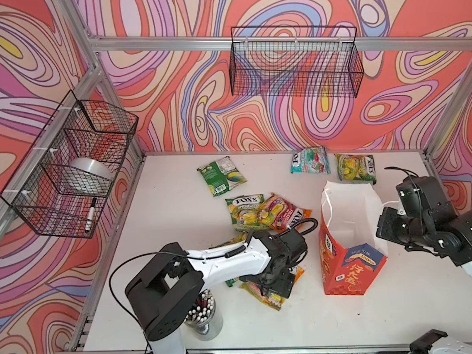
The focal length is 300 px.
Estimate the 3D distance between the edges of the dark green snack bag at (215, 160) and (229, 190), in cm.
13.9
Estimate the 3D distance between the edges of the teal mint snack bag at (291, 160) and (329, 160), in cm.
15.4
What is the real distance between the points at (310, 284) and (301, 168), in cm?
44.5
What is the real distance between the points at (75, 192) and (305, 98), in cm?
78.0
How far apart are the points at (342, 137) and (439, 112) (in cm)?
36.4
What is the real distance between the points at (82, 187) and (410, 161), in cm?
114.0
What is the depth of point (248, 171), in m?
1.174
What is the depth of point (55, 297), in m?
0.782
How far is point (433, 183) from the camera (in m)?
0.518
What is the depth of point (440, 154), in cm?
122.3
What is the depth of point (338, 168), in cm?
116.4
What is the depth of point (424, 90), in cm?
107.2
